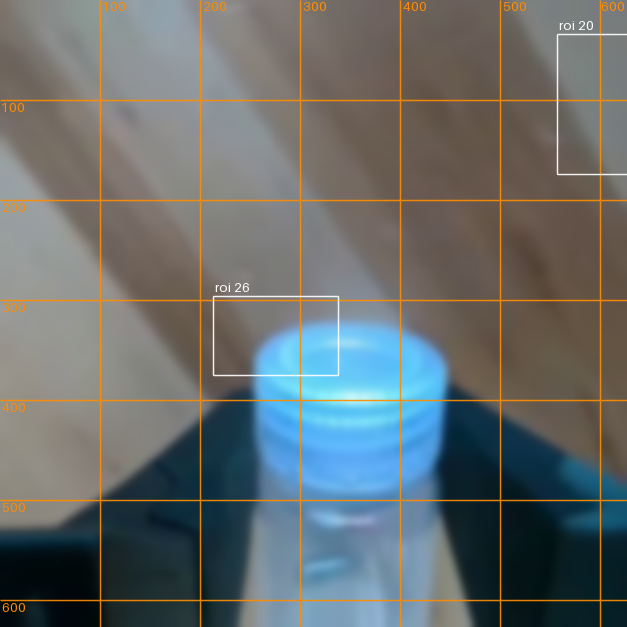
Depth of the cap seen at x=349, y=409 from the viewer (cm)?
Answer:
Along the camera's viewing axis, the cap seen at x=349, y=409 is 8.0 cm out.
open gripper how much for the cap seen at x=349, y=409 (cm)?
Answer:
Side to side, the width of the cap seen at x=349, y=409 is about 2.8 cm.
